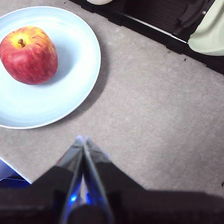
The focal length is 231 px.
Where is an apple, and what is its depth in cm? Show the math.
Location: (29, 54)
Edge pixels: (16, 30), (42, 82)
Size in pixels = √((42 − 16)² + (82 − 30)²) = 58 px
Real size ≈ 7.2 cm
Distance = focal length × real size ÷ size in pixels = 231 × 7.2 ÷ 58 = 28.7 cm
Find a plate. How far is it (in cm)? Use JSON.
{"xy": [70, 80], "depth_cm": 33.0}
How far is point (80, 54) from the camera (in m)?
0.345
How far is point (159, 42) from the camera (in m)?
0.344
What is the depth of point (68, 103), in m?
0.311
